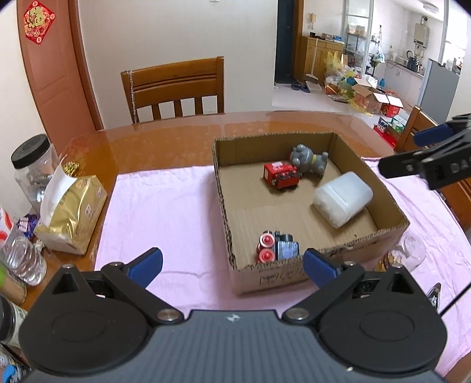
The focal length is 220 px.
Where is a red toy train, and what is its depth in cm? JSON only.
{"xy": [281, 175], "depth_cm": 34.6}
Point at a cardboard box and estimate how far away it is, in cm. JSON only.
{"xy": [392, 203], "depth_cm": 26.3}
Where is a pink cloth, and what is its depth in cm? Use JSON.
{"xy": [165, 206], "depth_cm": 35.4}
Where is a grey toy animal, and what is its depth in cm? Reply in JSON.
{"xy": [309, 159], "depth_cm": 36.4}
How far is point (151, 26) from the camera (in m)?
1.348
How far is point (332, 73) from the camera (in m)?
3.026
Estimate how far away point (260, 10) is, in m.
1.376
